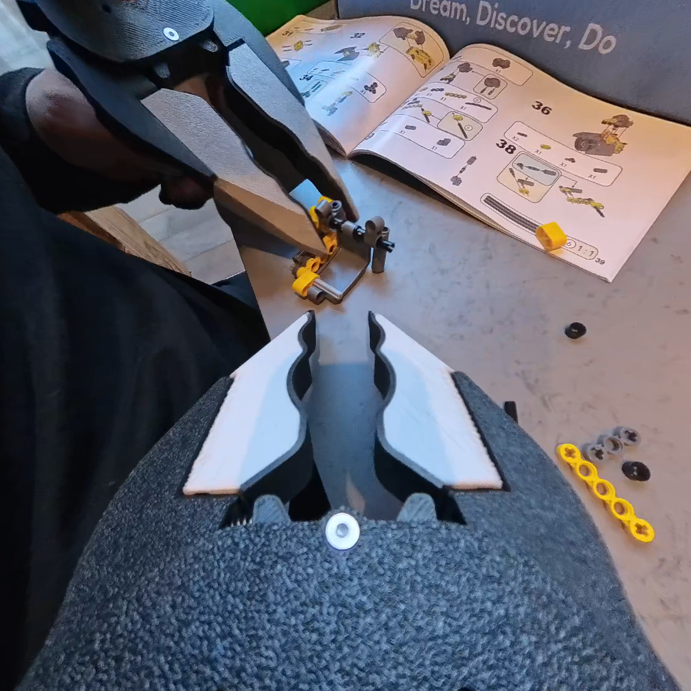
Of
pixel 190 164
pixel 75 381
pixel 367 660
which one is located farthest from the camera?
pixel 190 164

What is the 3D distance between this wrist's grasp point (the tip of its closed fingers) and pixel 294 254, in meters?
0.065

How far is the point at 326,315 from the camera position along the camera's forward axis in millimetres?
168

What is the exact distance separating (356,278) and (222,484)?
5.26 inches

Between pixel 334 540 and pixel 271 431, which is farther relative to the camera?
pixel 271 431

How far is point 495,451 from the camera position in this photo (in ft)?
0.231

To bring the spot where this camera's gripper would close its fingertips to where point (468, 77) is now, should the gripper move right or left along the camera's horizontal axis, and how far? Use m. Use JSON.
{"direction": "right", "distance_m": 0.086}

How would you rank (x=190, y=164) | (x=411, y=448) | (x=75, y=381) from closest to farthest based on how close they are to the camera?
(x=411, y=448) → (x=75, y=381) → (x=190, y=164)

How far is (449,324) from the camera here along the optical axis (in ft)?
0.509

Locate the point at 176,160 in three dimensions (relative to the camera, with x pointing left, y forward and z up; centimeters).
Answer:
(7.5, 12.9, 8.2)

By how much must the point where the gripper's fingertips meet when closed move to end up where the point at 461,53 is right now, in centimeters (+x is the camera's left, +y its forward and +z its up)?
(-8.7, 6.2, 20.2)

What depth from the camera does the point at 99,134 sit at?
0.538ft

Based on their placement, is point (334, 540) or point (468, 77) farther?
point (468, 77)

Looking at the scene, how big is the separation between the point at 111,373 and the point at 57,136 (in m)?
0.164

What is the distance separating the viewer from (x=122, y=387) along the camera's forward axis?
0.375 ft

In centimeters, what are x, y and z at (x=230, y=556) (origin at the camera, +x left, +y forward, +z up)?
(1.9, 4.8, -3.5)

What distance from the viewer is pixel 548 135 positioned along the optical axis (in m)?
0.187

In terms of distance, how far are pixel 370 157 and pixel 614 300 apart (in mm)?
176

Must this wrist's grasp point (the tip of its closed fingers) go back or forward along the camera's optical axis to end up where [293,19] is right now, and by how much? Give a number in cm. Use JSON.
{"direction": "forward", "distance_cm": 14.2}

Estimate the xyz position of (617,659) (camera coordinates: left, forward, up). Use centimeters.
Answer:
(-3.9, 4.1, -4.5)

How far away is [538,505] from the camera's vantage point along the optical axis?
6.0cm

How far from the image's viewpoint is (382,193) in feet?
0.644

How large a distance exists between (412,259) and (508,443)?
126 millimetres

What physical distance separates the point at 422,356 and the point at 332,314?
76mm

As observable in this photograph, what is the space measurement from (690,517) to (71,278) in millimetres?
266

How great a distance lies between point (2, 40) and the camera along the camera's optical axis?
2.264 metres

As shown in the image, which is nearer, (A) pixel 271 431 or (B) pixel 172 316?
(A) pixel 271 431
